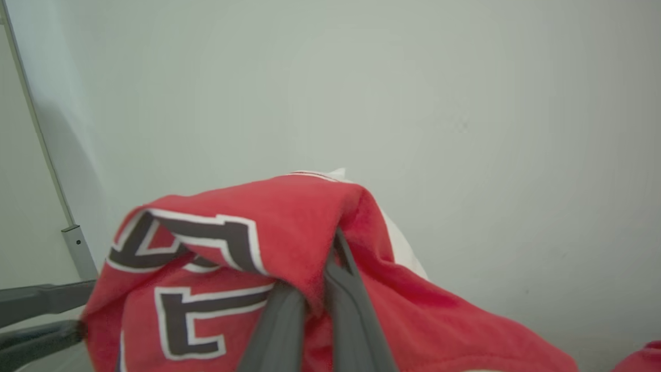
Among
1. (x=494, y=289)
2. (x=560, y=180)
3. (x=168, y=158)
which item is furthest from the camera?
(x=168, y=158)

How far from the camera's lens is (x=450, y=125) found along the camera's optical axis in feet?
1.725

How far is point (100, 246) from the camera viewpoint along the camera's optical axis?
755 mm

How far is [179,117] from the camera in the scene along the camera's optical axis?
711mm

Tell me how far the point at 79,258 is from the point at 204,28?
708 mm

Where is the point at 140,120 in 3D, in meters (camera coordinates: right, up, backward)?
(-0.517, 0.180, -0.751)

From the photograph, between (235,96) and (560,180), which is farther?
(235,96)

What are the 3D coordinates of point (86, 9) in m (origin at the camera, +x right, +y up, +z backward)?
(-0.629, 0.457, -0.707)

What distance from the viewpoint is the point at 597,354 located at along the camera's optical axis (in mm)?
300

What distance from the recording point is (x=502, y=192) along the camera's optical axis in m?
0.524

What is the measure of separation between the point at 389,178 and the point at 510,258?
0.292 m

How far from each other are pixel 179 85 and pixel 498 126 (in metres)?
0.703

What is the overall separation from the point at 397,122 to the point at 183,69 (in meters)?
0.515

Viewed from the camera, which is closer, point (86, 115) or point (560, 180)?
point (560, 180)

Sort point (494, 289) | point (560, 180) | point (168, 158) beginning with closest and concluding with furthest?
point (560, 180)
point (494, 289)
point (168, 158)

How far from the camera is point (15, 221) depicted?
0.540 meters

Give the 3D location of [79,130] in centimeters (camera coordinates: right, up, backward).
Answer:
(-66.4, 14.8, -71.1)

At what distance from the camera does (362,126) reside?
57.8cm

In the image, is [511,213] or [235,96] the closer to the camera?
[511,213]

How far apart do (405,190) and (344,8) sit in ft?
1.180

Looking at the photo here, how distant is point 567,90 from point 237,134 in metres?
0.645

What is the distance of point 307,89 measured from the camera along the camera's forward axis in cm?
59.3

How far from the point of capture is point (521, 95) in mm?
480
